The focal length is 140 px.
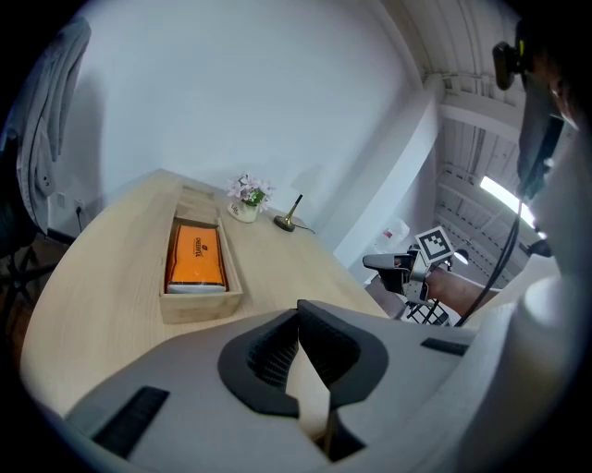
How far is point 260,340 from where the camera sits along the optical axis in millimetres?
63

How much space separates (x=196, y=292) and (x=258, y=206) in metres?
0.43

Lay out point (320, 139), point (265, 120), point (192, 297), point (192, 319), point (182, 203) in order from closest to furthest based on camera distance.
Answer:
1. point (192, 297)
2. point (192, 319)
3. point (182, 203)
4. point (265, 120)
5. point (320, 139)

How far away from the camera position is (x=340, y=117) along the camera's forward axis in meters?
0.80

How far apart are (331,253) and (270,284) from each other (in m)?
0.56

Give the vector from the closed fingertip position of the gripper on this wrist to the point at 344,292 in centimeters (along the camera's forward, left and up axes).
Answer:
(42.1, -17.9, -18.0)

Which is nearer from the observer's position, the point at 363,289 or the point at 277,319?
the point at 277,319

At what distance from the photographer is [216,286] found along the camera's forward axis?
186mm

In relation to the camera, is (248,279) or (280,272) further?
(280,272)

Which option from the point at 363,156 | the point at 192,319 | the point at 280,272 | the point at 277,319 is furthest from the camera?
the point at 363,156

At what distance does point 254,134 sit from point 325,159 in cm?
52.7

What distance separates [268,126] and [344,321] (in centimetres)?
89.9

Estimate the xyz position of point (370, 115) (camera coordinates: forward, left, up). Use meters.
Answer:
(0.866, -0.596, 1.004)

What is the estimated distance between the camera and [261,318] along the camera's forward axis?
0.09 m

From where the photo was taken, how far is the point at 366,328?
63mm

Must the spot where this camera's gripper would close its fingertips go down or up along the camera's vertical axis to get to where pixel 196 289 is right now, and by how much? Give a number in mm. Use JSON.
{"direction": "down", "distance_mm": 22}

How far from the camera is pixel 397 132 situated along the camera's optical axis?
976 mm

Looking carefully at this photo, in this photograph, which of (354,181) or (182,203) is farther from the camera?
(354,181)

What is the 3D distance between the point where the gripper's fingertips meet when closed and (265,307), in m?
0.23

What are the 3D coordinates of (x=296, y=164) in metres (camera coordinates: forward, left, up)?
(0.871, 0.014, 0.472)

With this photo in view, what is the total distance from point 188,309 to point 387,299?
4.03 meters

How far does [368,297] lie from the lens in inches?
24.13

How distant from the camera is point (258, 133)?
2.141ft

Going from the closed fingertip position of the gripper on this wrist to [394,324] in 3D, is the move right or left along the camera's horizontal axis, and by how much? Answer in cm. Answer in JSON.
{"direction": "right", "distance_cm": 4.6}

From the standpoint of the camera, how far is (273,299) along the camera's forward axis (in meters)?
0.32

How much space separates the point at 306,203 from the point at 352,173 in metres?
0.53

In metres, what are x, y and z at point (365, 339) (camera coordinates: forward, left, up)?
(0.054, -0.032, -0.050)
